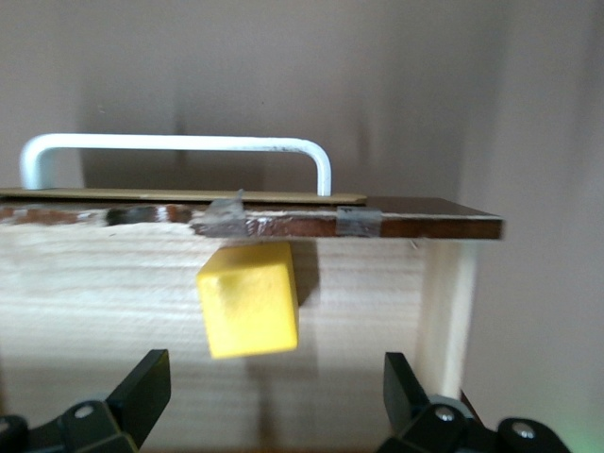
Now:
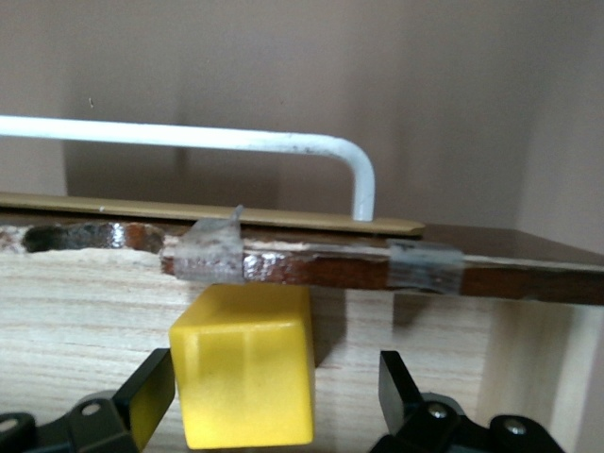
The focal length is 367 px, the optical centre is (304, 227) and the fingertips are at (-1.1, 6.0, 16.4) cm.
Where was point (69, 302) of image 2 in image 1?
[110, 269]
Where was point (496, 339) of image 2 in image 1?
[427, 277]
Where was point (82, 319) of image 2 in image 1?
[121, 281]
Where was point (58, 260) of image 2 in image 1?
[107, 235]
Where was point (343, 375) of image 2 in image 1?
[320, 310]
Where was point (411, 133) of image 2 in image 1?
[369, 126]
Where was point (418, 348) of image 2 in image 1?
[373, 287]
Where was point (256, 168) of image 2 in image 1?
[243, 158]
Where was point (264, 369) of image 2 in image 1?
[262, 299]
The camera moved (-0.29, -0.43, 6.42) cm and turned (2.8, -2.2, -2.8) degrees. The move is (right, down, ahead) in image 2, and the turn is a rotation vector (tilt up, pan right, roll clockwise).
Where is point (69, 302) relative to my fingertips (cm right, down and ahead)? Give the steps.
Same point in image 1: (110, 269)
Lens distortion: small
Corrected for the turn = (110, 269) rotated by (-2.8, 2.2, 2.8) degrees = (124, 277)
Parallax in x = 124 − 69 = 55 px
Pixels from centre = 124 − 304 = -180 px
Depth = (focal length × move right − pixels from centre × move ahead) / parallax = (367 × (-0.29) − (-180) × 6.42) / 55 = (-106.43 − (-1155.6)) / 55 = 1049.17 / 55 = 19.1 cm
Right of the camera ≈ -12.4 cm
Down from the camera ≈ 3.9 cm
Offset = (right, down, depth) − fingertips = (-12.4, 3.9, 19.1) − (-1.1, 6.0, 16.4) = (-11.3, -2.1, 2.7) cm
Between the fingers? no
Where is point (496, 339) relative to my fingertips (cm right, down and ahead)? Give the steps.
Same point in image 1: (427, 277)
Lens distortion: small
Corrected for the turn = (427, 277) rotated by (-2.8, 2.2, 2.8) degrees = (441, 303)
Parallax in x = 441 − 496 = -55 px
Pixels from centre = 441 − 304 = 137 px
Depth = (focal length × move right − pixels from centre × move ahead) / parallax = (367 × (-0.29) − 137 × 6.42) / (-55) = (-106.43 − 879.54) / (-55) = -985.97 / (-55) = 17.9 cm
Right of the camera = (x − centre x) × depth / focal length = (496 − 304) × 17.9 / 367 = 9.4 cm
Down from the camera = (y − centre y) × depth / focal length = (339 − 227) × 17.9 / 367 = 5.5 cm
Offset = (right, down, depth) − fingertips = (9.4, 5.5, 17.9) − (-1.1, 6.0, 16.4) = (10.5, -0.5, 1.5) cm
Between the fingers? no
